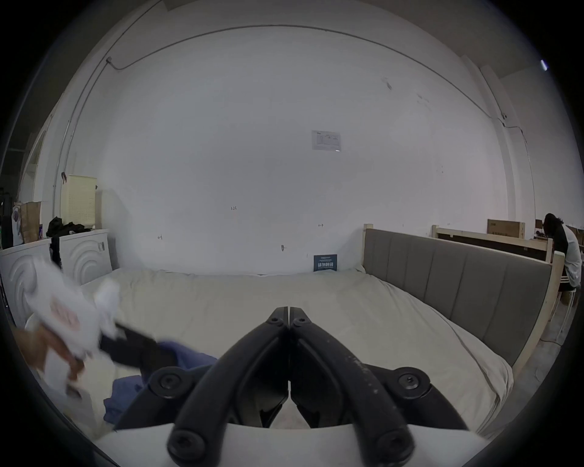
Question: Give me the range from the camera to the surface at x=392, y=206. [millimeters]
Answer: Roughly 1248 mm.

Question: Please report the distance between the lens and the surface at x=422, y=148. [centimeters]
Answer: It's roughly 122.4 cm from the lens.

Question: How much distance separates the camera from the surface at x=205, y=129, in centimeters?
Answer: About 105.7 cm from the camera.

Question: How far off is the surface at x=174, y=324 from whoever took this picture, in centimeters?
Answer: The surface at x=174, y=324 sits about 48.7 cm away.

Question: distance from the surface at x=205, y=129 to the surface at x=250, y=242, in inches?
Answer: My estimate is 37.2 in.

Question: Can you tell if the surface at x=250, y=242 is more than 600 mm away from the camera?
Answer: Yep

